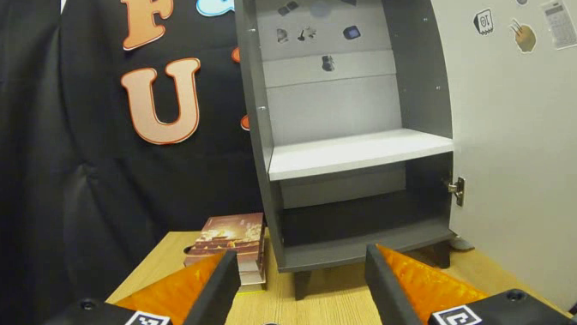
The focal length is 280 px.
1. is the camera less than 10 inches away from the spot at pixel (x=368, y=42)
No
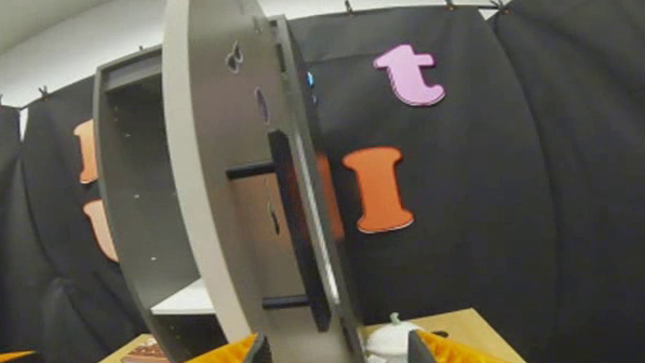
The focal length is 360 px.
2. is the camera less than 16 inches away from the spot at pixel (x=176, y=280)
No
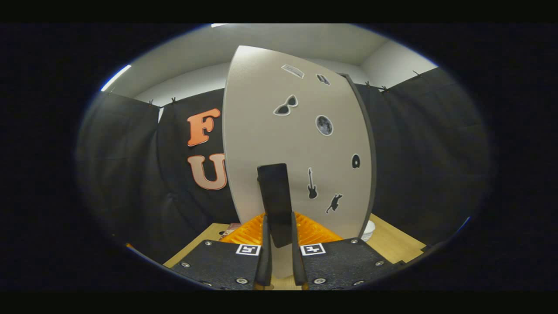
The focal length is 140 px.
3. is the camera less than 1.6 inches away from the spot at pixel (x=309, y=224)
No
